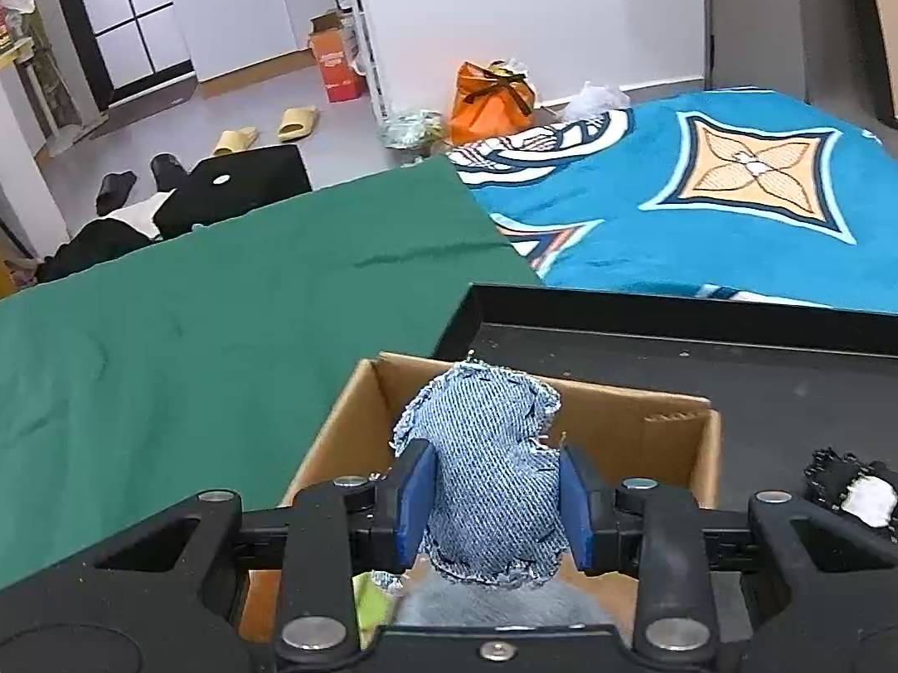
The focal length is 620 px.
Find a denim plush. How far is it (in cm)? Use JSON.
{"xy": [496, 532], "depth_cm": 12.9}
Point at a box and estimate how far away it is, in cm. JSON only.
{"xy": [344, 83], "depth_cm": 196.7}
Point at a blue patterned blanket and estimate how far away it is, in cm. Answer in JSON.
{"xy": [735, 191], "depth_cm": 50.5}
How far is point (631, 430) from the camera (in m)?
0.242
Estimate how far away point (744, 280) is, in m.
0.421
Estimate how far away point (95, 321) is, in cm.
51.6
